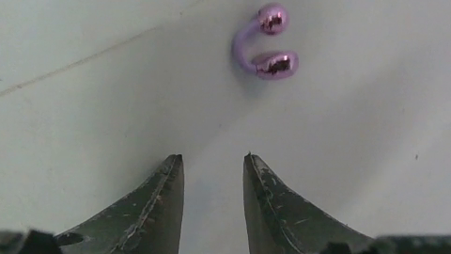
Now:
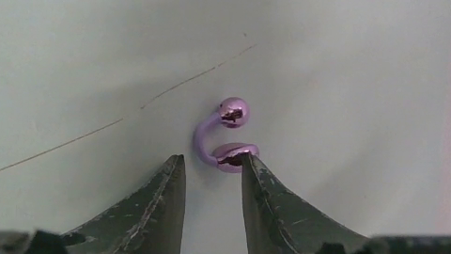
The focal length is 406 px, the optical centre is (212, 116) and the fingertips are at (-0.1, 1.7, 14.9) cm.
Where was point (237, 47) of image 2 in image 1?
out of view
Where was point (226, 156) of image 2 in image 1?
[265, 64]
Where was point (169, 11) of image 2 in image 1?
out of view
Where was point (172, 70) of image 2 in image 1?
out of view
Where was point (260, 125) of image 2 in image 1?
[299, 32]
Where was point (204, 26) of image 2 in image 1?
out of view
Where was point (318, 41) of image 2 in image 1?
out of view
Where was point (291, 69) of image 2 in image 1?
out of view
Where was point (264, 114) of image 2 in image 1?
[302, 21]
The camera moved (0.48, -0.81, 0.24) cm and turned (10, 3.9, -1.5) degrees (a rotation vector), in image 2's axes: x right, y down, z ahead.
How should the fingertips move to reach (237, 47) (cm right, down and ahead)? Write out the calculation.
Match in image 1: out of view, so can't triangulate
Estimated depth ≈ 17.0 cm
Right of the camera = (x - centre x) * depth / focal length = (237 - 212) * 17.0 / 406 = 1.0 cm
Down from the camera = (y - centre y) * depth / focal length = (47 - 116) * 17.0 / 406 = -2.9 cm
Offset = (right, down, depth) - fingertips = (1.0, -2.9, 17.0) - (-0.1, 1.7, 14.9) = (1.1, -4.6, 2.1) cm
Is that point where the fingertips would close? no
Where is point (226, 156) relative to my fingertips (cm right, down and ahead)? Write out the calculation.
Match in image 1: (265, 64)
Lens distortion: small
With the camera's turn undone = (265, 64) rotated by (-10, -3.9, 1.5) degrees = (237, 136)
Disparity in y = 136 - 156 = -20 px
Pixels from centre = 136 - 116 = 20 px
Depth = (focal length * move down - pixels from centre * move ahead) / disparity = (406 * (-0.81) - 20 * 0.24) / (-20) = (-328.86 - 4.8) / (-20) = -333.66 / (-20) = 16.7 cm
Right of the camera = (x - centre x) * depth / focal length = (226 - 212) * 16.7 / 406 = 0.6 cm
Down from the camera = (y - centre y) * depth / focal length = (156 - 116) * 16.7 / 406 = 1.6 cm
Offset = (right, down, depth) - fingertips = (0.6, 1.6, 16.7) - (-0.1, 1.7, 14.9) = (0.7, -0.1, 1.8) cm
Is that point where the fingertips would close? maybe
